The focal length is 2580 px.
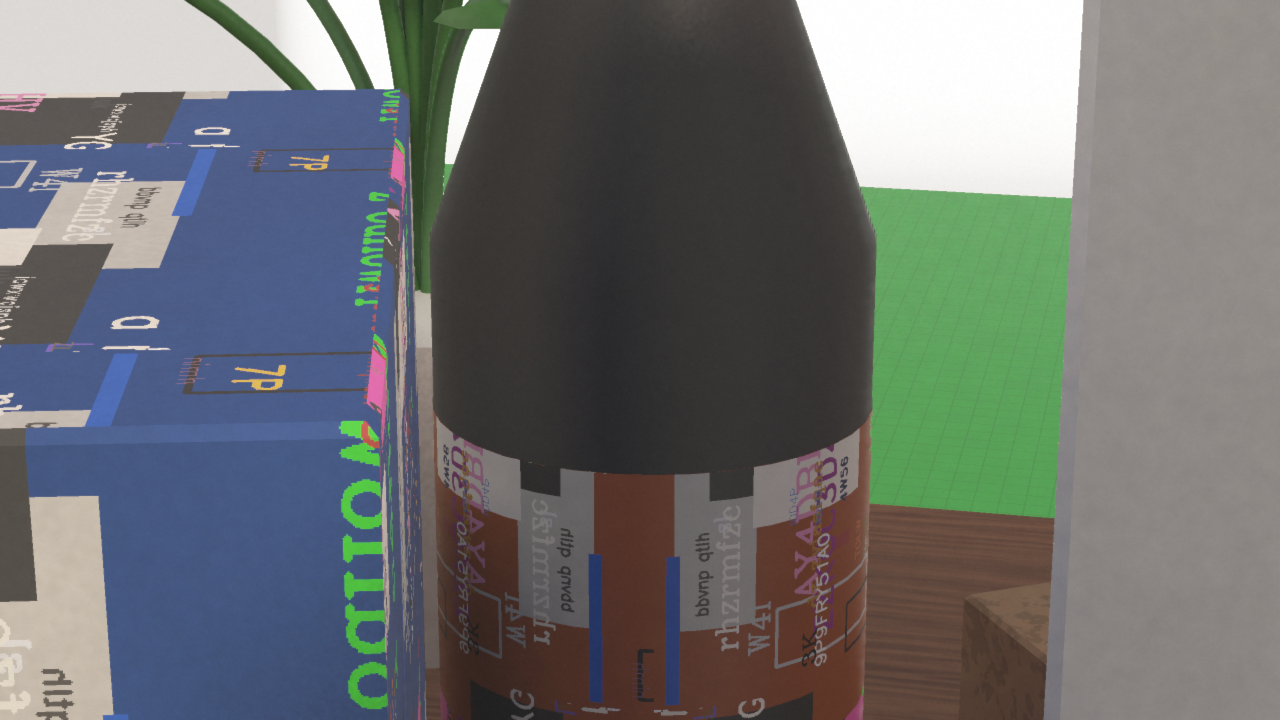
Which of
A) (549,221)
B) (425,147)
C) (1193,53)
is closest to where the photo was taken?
(1193,53)

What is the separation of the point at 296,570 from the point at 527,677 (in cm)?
19.0

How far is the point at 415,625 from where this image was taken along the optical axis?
0.725ft

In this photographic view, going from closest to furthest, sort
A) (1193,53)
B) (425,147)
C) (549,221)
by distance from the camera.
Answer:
(1193,53)
(549,221)
(425,147)

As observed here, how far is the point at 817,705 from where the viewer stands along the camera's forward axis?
345mm

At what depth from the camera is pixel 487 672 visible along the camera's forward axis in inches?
13.53

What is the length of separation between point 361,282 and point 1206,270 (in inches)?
3.05

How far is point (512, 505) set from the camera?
332 millimetres

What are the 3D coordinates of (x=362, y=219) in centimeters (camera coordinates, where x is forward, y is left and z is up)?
(19.2, 2.1, 1.0)

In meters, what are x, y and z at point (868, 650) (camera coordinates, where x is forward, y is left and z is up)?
(0.549, -0.049, -0.062)

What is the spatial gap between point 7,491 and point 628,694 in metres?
0.192

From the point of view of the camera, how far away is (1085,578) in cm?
22.4

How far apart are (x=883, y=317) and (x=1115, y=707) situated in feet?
12.308

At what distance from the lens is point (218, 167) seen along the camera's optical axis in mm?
207

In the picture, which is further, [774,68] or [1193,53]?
[774,68]

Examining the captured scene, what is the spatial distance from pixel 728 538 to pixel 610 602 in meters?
0.017

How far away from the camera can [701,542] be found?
1.076ft

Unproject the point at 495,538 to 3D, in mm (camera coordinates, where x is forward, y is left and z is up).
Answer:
(336, 19, -23)

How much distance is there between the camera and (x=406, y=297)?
21.3 centimetres

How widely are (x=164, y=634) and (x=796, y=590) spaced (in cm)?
19.1

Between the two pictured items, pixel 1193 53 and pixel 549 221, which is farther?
pixel 549 221

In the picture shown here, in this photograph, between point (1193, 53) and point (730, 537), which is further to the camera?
point (730, 537)

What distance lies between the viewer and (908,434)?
3462mm
